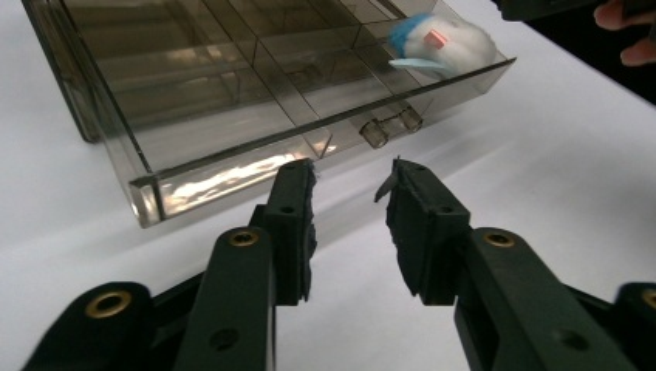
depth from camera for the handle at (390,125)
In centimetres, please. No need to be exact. Looks like 16 centimetres.
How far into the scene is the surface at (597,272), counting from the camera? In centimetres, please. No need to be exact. It's roughly 20 centimetres from the lens.
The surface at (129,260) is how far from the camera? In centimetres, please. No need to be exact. Approximately 13 centimetres.
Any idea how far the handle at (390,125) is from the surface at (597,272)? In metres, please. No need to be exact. Around 0.16 metres.
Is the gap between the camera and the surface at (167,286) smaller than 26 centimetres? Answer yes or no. yes
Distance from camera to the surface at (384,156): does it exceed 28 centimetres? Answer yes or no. no
